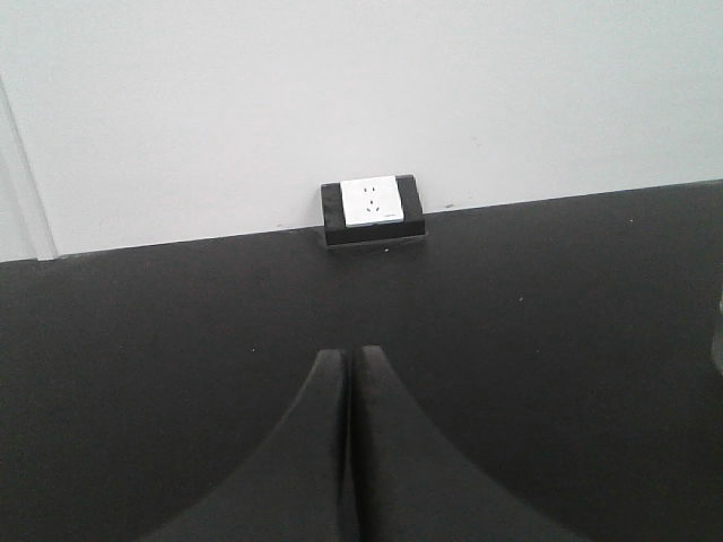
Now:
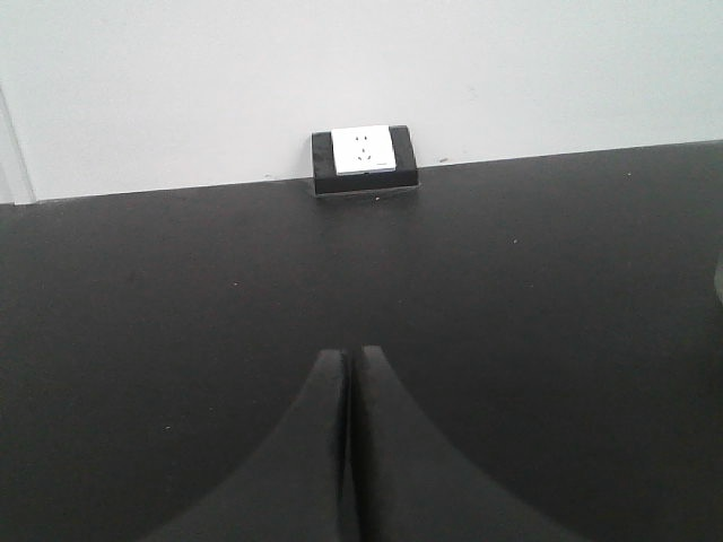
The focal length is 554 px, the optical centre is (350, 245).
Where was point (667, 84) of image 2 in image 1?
[666, 127]
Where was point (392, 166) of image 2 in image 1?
[400, 217]
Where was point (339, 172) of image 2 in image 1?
[348, 224]
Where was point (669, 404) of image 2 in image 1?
[668, 479]
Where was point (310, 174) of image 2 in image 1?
[321, 223]
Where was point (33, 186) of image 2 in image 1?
[55, 242]
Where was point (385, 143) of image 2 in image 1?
[393, 194]
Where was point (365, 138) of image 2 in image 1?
[373, 189]
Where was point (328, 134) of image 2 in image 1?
[337, 186]
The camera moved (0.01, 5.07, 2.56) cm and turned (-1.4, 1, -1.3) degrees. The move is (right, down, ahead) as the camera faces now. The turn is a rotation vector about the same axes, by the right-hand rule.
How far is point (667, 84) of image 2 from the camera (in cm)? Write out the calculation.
Same point in image 1: (666, 127)
Lens distortion: small
Corrected for the turn = (666, 127) rotated by (1.4, -1, 1.3) degrees = (658, 121)
Disparity in y = 121 - 84 = 37 px
Pixels from centre = 121 - 245 = -124 px
Depth = (focal length · move down - pixels from centre · move ahead) / disparity = (554 · 5.07 - (-124) · 2.56) / 37 = (2808.78 - (-317.44)) / 37 = 3126.22 / 37 = 84.5 cm
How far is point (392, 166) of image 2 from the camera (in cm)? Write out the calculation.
Same point in image 1: (400, 217)
Lens distortion: small
Corrected for the turn = (400, 217) rotated by (1.4, -1, 1.3) degrees = (391, 204)
Disparity in y = 204 - 166 = 38 px
Pixels from centre = 204 - 245 = -41 px
Depth = (focal length · move down - pixels from centre · move ahead) / disparity = (554 · 5.07 - (-41) · 2.56) / 38 = (2808.78 - (-104.96)) / 38 = 2913.74 / 38 = 76.7 cm
